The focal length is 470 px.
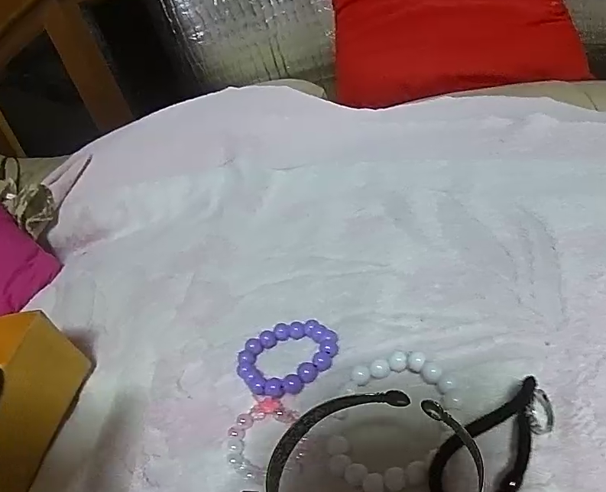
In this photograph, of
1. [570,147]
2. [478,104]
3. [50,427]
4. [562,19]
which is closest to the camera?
[50,427]

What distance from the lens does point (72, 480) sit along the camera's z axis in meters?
0.25

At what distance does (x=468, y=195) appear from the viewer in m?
0.32

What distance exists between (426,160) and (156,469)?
0.32m

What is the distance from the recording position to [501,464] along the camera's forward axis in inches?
6.07

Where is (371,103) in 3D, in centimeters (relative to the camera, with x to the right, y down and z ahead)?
(9.8, -22.8, 71.3)

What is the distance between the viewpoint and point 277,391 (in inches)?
8.81

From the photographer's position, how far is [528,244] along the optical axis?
0.841ft

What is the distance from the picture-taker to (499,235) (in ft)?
0.89

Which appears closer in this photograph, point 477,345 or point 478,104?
point 477,345

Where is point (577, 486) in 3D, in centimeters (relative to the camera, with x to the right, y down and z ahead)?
(10.2, 8.4, 13.5)

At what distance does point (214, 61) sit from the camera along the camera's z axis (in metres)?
1.04

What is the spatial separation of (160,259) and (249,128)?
0.717 ft

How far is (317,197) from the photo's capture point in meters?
0.41

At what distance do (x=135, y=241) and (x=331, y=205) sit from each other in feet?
0.88

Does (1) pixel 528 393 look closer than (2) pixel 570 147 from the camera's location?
Yes

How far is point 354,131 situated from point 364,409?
38.4 centimetres

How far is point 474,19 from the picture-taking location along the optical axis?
655 mm

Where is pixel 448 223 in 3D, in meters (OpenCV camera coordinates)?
(0.095, -0.017, 0.302)

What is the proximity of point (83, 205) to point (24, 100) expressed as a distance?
1.799ft

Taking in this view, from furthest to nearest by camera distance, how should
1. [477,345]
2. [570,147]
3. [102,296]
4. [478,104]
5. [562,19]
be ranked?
[562,19]
[478,104]
[102,296]
[570,147]
[477,345]

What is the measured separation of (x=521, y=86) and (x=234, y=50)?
26.33 inches

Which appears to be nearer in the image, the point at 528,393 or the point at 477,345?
the point at 528,393
